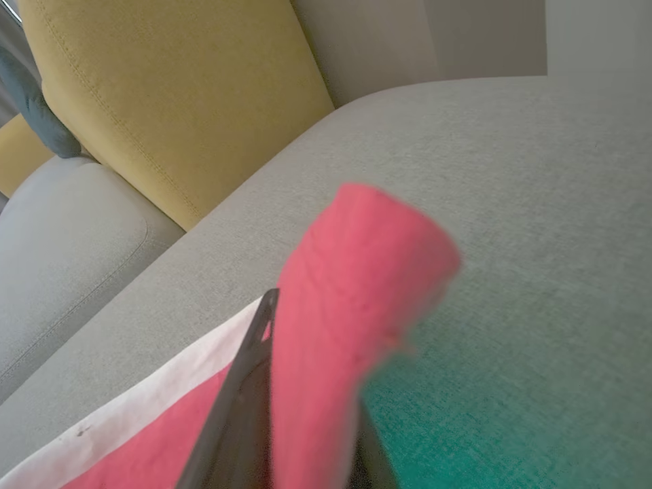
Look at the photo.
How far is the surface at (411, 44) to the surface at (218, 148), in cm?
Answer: 26.6 cm.
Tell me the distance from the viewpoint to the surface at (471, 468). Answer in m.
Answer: 0.110 m.
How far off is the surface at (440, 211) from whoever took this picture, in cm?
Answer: 20.3 cm.
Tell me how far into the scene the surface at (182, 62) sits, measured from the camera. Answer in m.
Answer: 0.388 m.
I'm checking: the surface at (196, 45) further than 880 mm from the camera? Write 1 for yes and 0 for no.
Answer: 0
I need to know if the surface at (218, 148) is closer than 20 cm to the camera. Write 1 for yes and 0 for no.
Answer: 0
